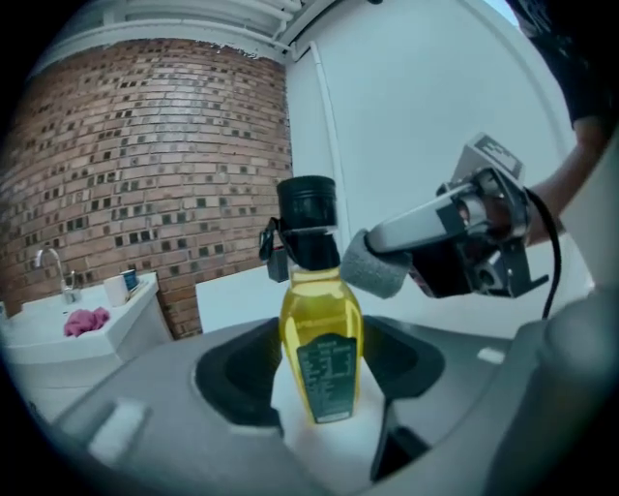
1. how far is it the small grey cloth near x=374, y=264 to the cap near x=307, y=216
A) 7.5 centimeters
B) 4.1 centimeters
A
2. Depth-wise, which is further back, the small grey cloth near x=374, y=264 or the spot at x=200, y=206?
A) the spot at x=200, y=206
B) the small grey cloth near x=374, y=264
A
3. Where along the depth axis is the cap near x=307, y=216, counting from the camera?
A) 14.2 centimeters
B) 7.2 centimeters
B
